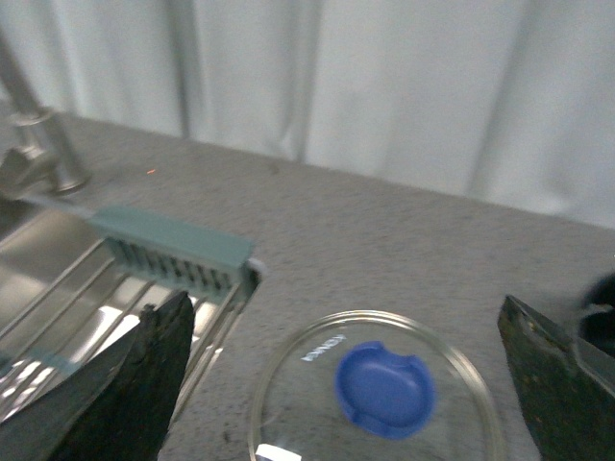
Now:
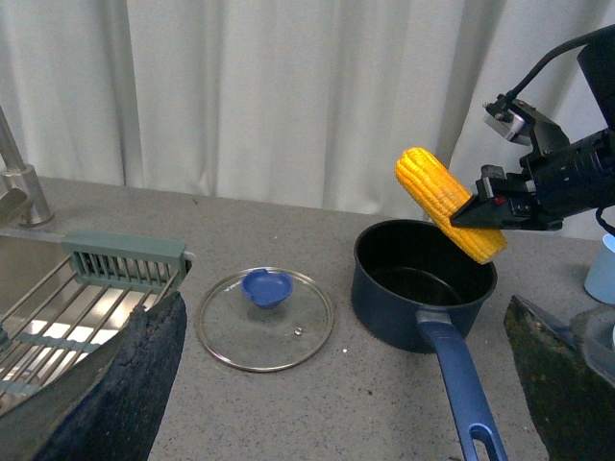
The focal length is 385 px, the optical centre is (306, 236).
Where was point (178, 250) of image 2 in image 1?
[240, 255]
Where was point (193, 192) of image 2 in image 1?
[273, 154]
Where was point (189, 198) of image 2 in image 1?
[267, 163]
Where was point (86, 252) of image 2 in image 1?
[121, 238]
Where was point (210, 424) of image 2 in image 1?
out of view
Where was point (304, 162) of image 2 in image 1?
[450, 123]
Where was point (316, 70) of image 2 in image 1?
out of view
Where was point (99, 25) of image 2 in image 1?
out of view
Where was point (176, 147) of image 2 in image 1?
[251, 87]
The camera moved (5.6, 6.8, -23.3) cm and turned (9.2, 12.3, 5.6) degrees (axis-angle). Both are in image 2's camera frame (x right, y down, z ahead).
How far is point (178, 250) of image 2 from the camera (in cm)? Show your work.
Match in image 1: (240, 255)
Lens distortion: small
Corrected for the turn = (240, 255) rotated by (-9.2, -12.3, -5.6) degrees = (153, 333)
Shift in y = 333 - 250 = 83 px
Pixels from centre = 333 - 236 = 97 px
Depth = (focal length * move down - pixels from centre * move ahead) / shift = (385 * 6.8 - 97 * (-23.3)) / 83 = (2618 - (-2260.1)) / 83 = 4878.1 / 83 = 58.8 cm
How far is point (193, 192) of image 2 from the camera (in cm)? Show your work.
Match in image 1: (273, 154)
Lens distortion: small
Corrected for the turn = (273, 154) rotated by (-9.2, -12.3, -5.6) degrees = (183, 223)
Shift in y = 223 - 192 = 31 px
Pixels from centre = 223 - 236 = -13 px
Depth = (focal length * move down - pixels from centre * move ahead) / shift = (385 * 6.8 - (-13) * (-23.3)) / 31 = (2618 - 302.9) / 31 = 2315.1 / 31 = 74.7 cm
